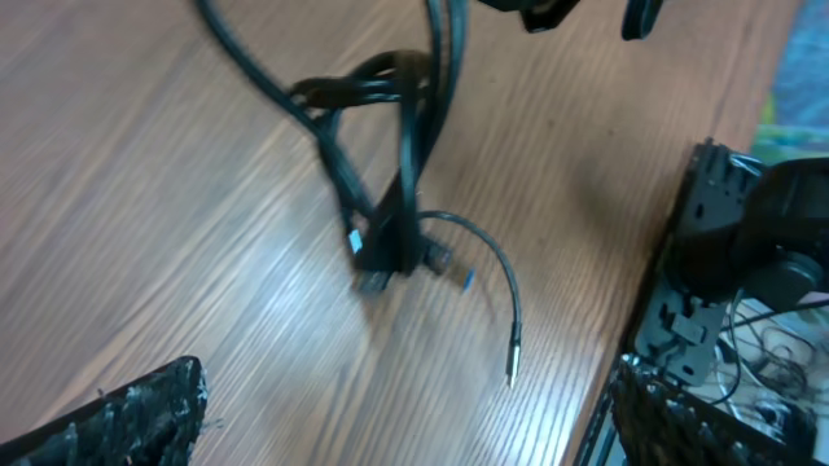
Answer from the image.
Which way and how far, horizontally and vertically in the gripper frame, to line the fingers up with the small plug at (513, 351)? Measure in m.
0.084m right / 0.178m down
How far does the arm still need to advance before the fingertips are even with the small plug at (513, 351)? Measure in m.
about 0.210m
